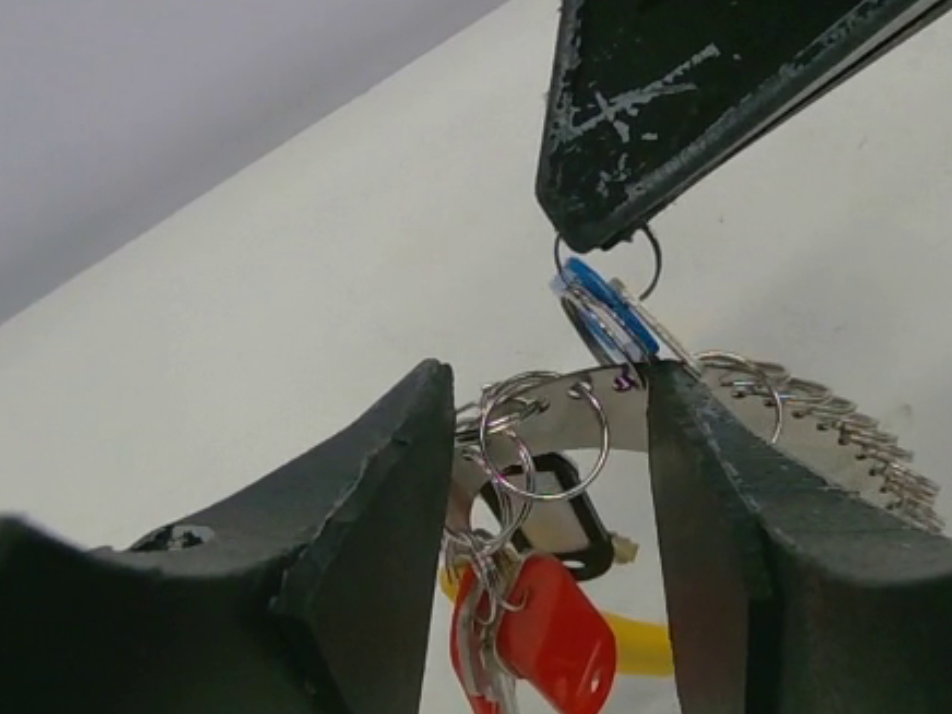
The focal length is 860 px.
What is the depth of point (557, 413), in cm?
15.2
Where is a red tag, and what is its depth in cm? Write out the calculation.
Pixel: (555, 640)
Endpoints: (509, 593), (612, 684)
Apparent size = √((612 − 509)² + (684 − 593)²) = 137 px
Actual size ≈ 2.4 cm
Depth = focal length × actual size ÷ apparent size = 860 × 2.4 ÷ 137 = 15.1 cm
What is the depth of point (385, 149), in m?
0.551
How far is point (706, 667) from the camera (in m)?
0.089
